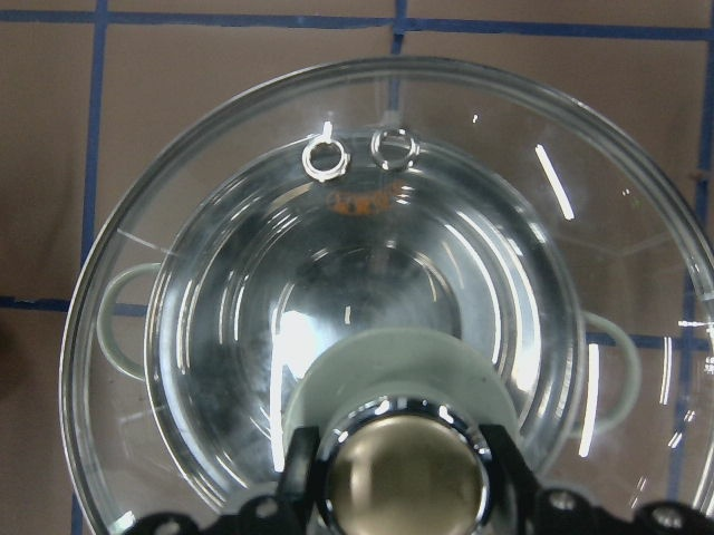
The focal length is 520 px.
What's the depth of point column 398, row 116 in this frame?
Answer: roughly 21.5 centimeters
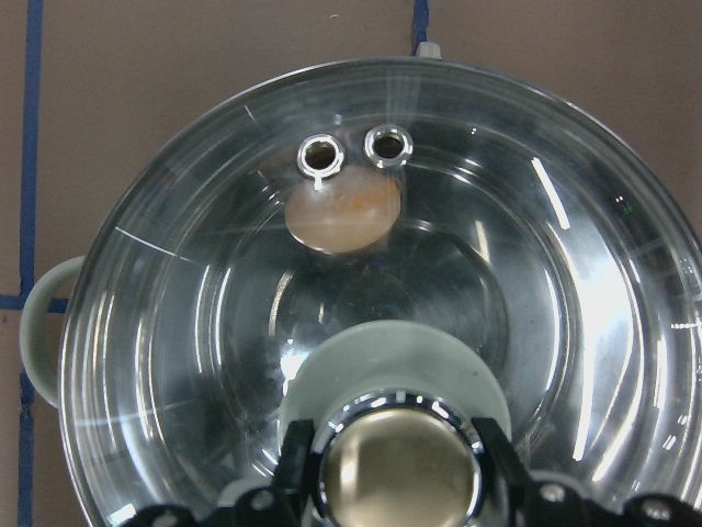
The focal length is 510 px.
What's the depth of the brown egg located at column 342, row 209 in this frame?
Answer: roughly 24.2 centimeters
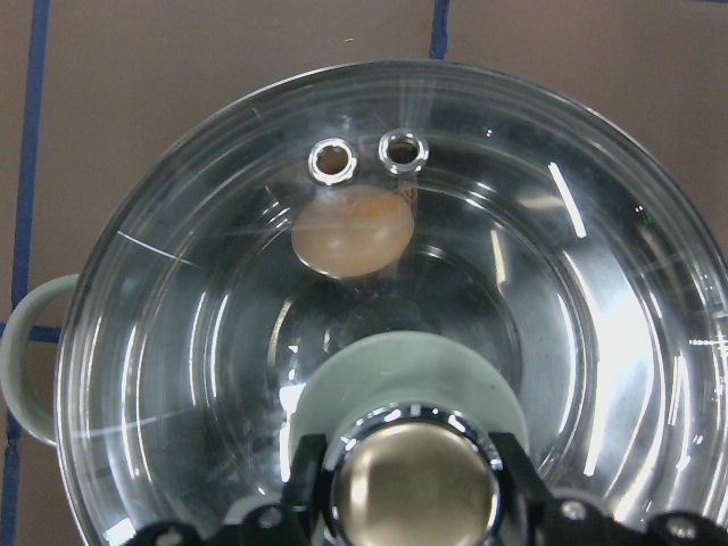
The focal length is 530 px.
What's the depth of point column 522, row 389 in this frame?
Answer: roughly 23.7 centimeters
